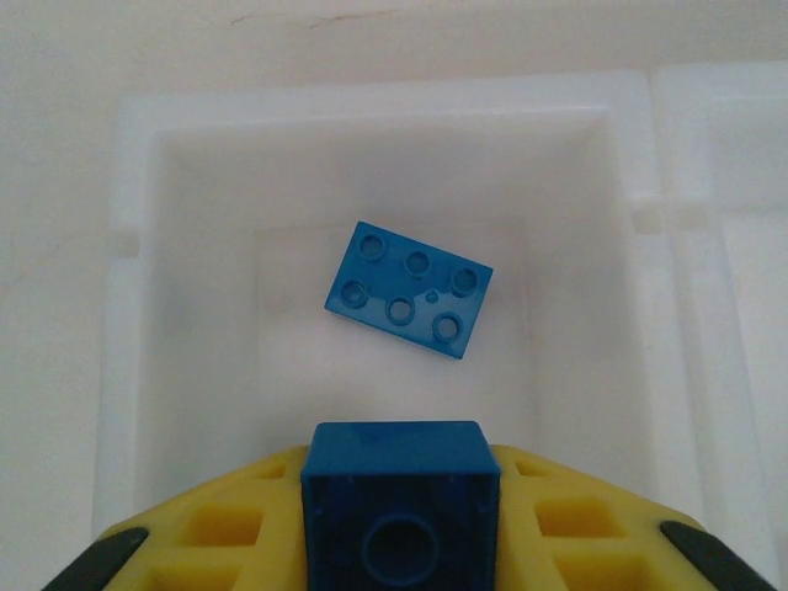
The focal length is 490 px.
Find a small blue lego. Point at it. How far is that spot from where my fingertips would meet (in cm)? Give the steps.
Where the fingertips would meet: pixel (402, 475), depth ≈ 9.4 cm
Small blue lego: pixel (400, 286), depth ≈ 15.5 cm
Forward = object depth − fingertip depth = 15.5 − 9.4 = 6.1 cm
Right of the fingertips ≈ 0.0 cm
Down from the fingertips ≈ -3.8 cm
Total distance = √(forward² + right² + down²) = √(6.1² + 0.0² + (-3.8)²) = 7.2 cm
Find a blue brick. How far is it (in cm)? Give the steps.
Location: (400, 495)
Edge pixels: (303, 506), (498, 506)
Span in pixels = 498 − 303 = 195 px
Physical span ≈ 2.8 cm
Depth = focal length × physical span / span in pixels = 490 × 2.8 / 195 = 7.0 cm
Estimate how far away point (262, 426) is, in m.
0.167
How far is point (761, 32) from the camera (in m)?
0.190
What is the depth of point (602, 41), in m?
0.190
